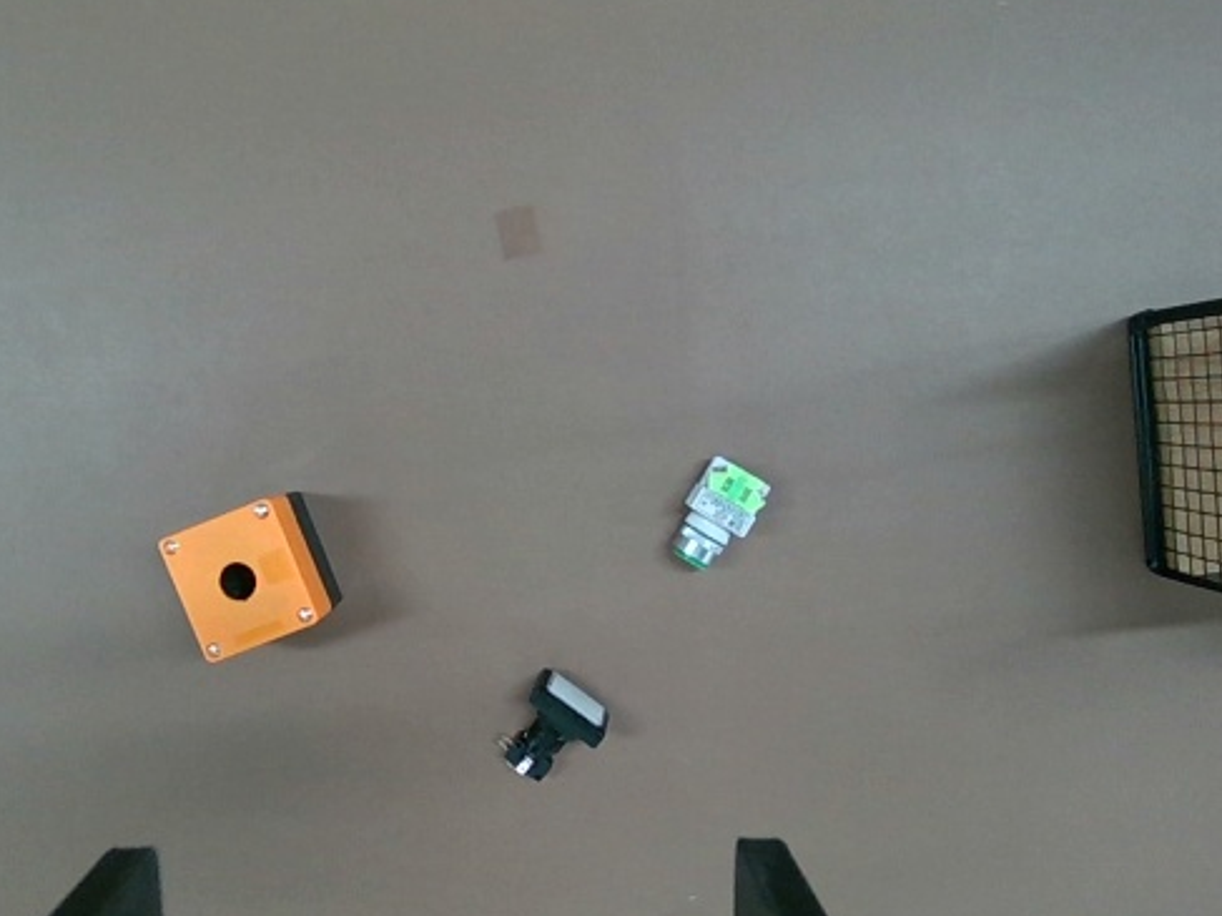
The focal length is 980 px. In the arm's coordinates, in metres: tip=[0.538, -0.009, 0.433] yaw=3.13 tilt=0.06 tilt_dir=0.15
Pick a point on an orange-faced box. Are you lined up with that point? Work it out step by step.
Orange-faced box: at (252, 575)
Where the gripper would land: (543, 527)
Error right in the picture ~ -0.165 m
Error up in the picture ~ -0.018 m
Picture right, in the arm's axes = (cos(yaw), sin(yaw)) = (cos(3.13), sin(3.13)) = (-1.000, 0.012)
Picture up, in the arm's axes = (-sin(yaw), cos(yaw)) = (-0.012, -1.000)
Move = error right * picture right + error up * picture up = -0.165 * (-1.000, 0.012) + (-0.018) * (-0.012, -1.000) = (0.165, 0.016) m
Goal = tip + move = (0.538, -0.009) + (0.165, 0.016) = (0.703, 0.007) m
Distance to move = sqrt(0.165**2 + 0.016**2) = 0.166 m
Lined up (within 0.02 m)? 0.166 >= 0.02, so no
